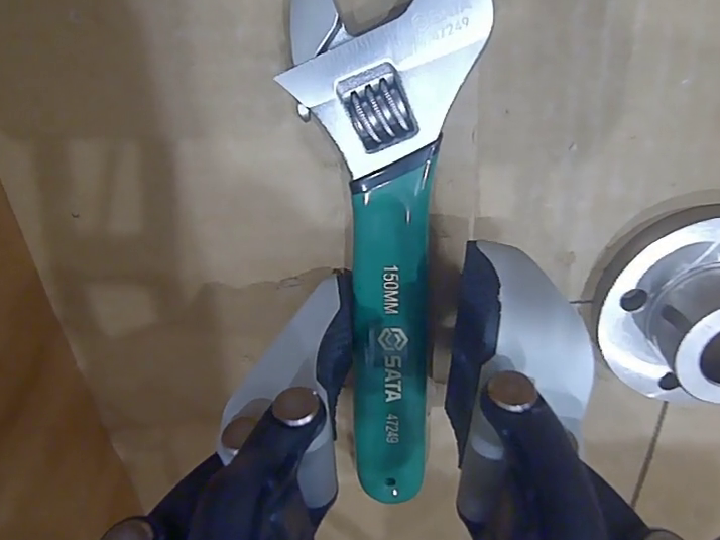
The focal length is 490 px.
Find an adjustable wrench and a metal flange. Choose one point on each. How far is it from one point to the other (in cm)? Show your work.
Adjustable wrench: pixel (389, 105), depth: about 9.8 cm
Metal flange: pixel (711, 318), depth: about 10.2 cm
Offset across the image: about 8.2 cm
Depth offset = 10.2 - 9.8 = 0.4 cm
Total distance = sqrt(offset across the image^2 + depth offset^2) = sqrt(8.2^2 + 0.4^2) = 8.2 cm
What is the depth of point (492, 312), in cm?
10.0
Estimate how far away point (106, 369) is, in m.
0.13
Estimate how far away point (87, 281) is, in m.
0.12
